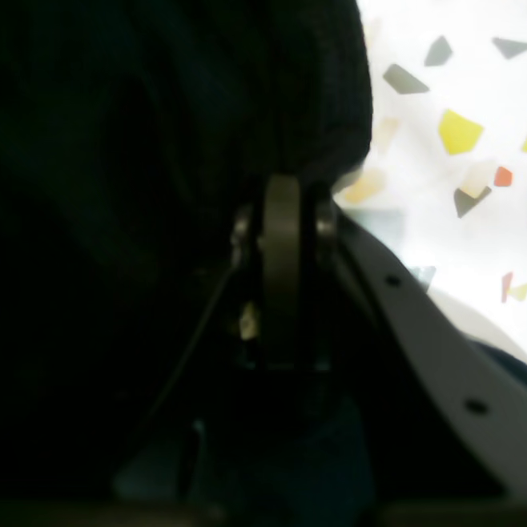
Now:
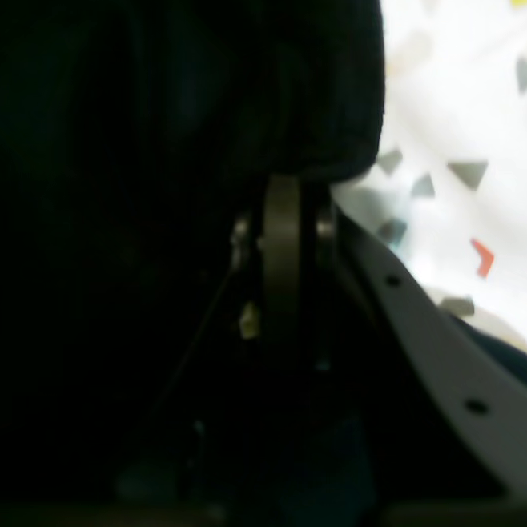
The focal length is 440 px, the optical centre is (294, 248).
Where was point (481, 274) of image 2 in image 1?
hidden
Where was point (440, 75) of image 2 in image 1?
[394, 203]
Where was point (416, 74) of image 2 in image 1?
[375, 202]
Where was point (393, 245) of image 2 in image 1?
hidden
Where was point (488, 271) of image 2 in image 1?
hidden
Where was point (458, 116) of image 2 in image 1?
[410, 233]
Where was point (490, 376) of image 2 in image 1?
on the gripper
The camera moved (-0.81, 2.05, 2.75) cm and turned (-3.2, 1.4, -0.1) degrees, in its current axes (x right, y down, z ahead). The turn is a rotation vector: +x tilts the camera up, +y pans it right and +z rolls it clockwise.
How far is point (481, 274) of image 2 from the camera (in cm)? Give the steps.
Same point in image 1: hidden, so can't triangulate
Depth by eye ≈ 11.9 cm
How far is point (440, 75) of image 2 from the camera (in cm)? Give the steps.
Same point in image 1: (394, 203)
Lens distortion: small
Corrected for the turn = (394, 203) rotated by (3.2, -1.4, 0.1) degrees = (384, 178)
Shift in y = 178 - 75 = 103 px
Pixels from centre = 178 - 248 = -70 px
Depth = (focal length * move down - pixels from centre * move ahead) / shift = (440 * 2.05 - (-70) * 2.75) / 103 = (902 - (-192.5)) / 103 = 1094.5 / 103 = 10.6 cm
